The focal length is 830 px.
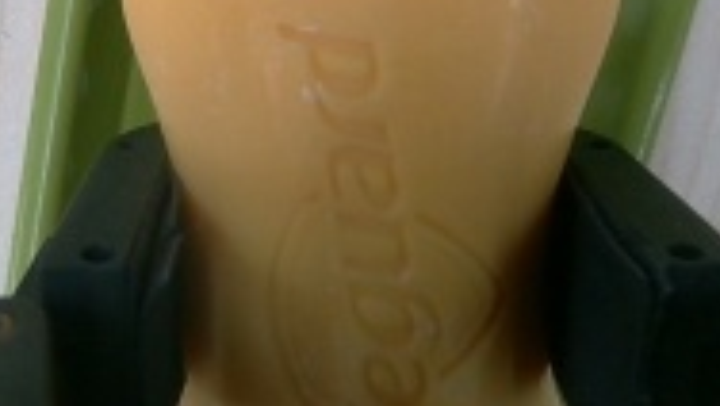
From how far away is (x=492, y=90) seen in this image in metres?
0.08

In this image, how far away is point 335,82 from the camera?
0.07 metres

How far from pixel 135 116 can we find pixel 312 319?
0.210ft

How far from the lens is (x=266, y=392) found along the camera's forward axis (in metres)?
0.09

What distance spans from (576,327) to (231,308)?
3.5 cm

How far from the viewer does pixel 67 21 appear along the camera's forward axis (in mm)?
117

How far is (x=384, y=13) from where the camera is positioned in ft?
0.24

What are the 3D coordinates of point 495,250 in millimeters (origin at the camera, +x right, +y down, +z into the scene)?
(13, 5, 84)

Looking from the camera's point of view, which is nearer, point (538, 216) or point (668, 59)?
point (538, 216)

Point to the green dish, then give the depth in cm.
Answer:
[97, 21], 12.1 cm

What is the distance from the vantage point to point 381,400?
0.273ft

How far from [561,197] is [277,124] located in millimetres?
33

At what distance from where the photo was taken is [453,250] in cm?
8.1

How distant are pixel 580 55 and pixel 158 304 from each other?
0.05 meters

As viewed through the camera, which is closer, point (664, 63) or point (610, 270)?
point (610, 270)

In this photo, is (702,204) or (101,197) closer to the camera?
(101,197)

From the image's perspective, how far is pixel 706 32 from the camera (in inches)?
6.18

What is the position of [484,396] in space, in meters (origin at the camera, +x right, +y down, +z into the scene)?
(0.012, 0.019, 0.086)
